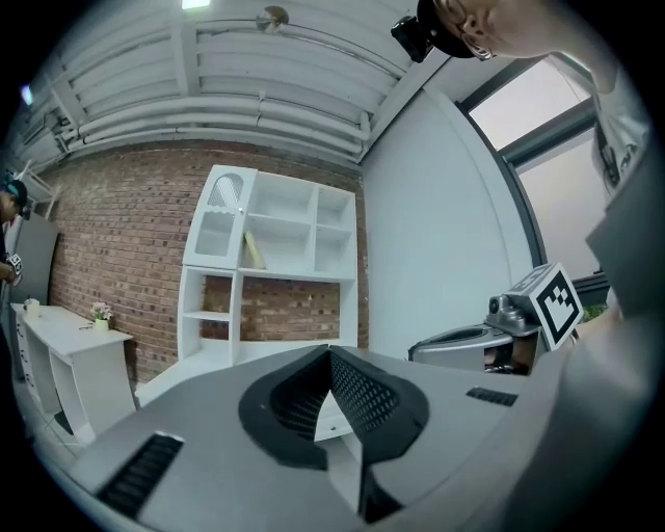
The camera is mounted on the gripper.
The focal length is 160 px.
> Which is the more distant of the spot at (x=318, y=326) and the book @ (x=253, y=250)?
The spot at (x=318, y=326).
> Which is the more distant of the spot at (x=470, y=347) and the spot at (x=341, y=161)?
The spot at (x=341, y=161).
> Which is the more distant of the spot at (x=294, y=222) and the spot at (x=239, y=157)?
The spot at (x=239, y=157).
> Which is the more distant of the spot at (x=405, y=325) and the spot at (x=455, y=303)?
The spot at (x=405, y=325).
> distance from the spot at (x=470, y=347) to the book @ (x=253, y=250) (cm)? A rough figure will do.
91cm.
